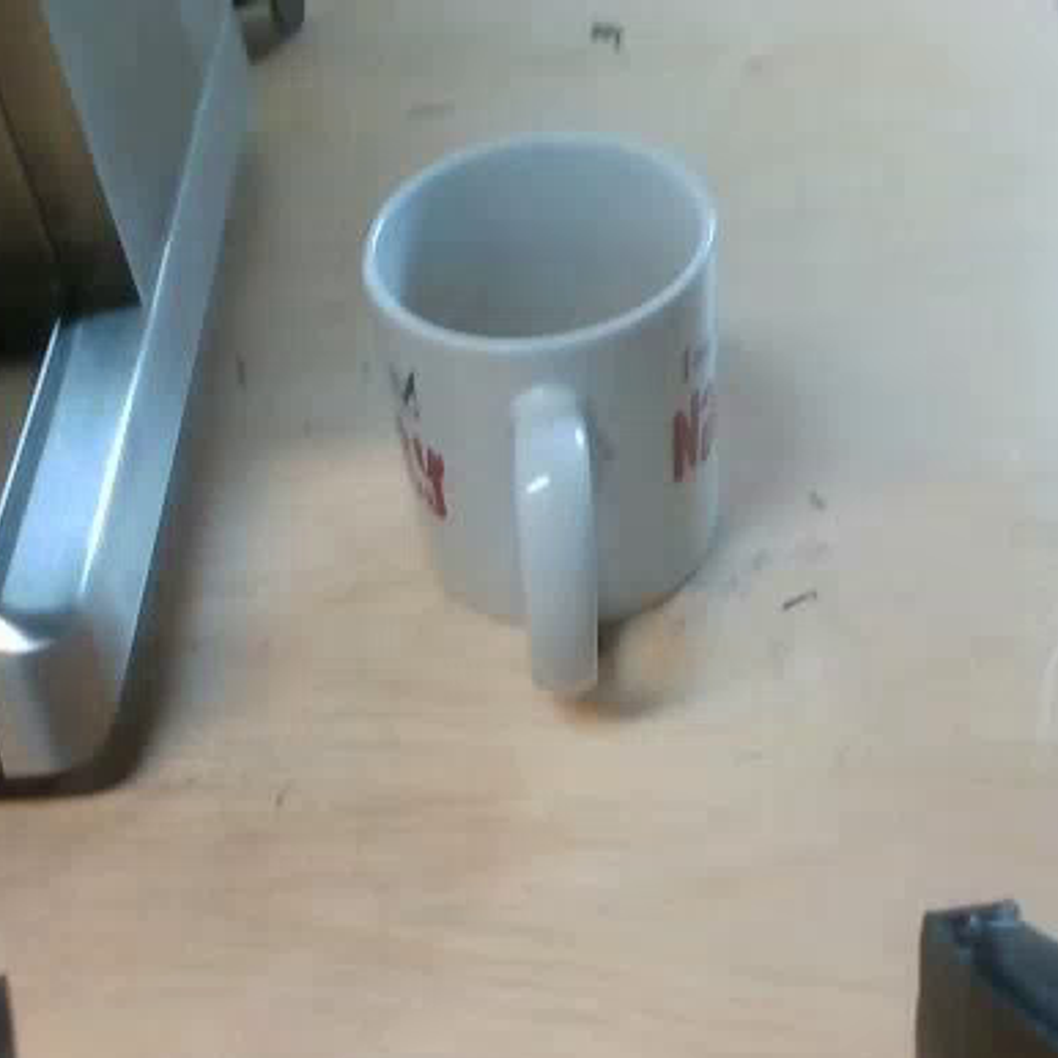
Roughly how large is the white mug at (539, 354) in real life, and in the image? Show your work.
Actual size ≈ 13.6 cm
Edges: (537, 135), (543, 686)
Size in the image = √((543 − 537)² + (686 − 135)²) = 551 px
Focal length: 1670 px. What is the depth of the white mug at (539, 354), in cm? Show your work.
Depth = focal length × actual size ÷ size in the image = 1670 × 13.6 ÷ 551 = 41.2 cm
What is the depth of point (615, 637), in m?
0.428
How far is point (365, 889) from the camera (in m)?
0.389
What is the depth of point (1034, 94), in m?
0.552
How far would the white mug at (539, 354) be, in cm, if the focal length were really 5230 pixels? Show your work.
Depth = focal length × actual size ÷ size in the image = 5230 × 13.6 ÷ 551 = 129.1 cm
